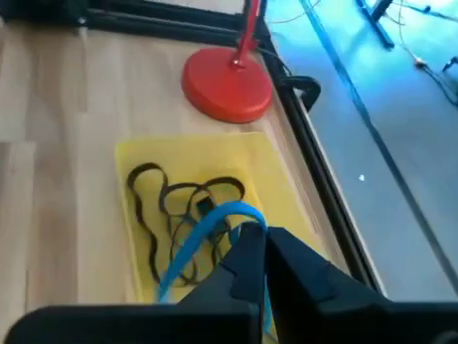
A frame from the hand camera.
> aligned with the shallow translucent yellow plastic bin at <197, 158> within 4 cm? Write 1 for yes and 0 for no.
0
> Distance of the shallow translucent yellow plastic bin at <197, 158> from the lens in cm? Answer in a sentence.
In camera coordinates, the shallow translucent yellow plastic bin at <197, 158> has a depth of 42.3 cm.
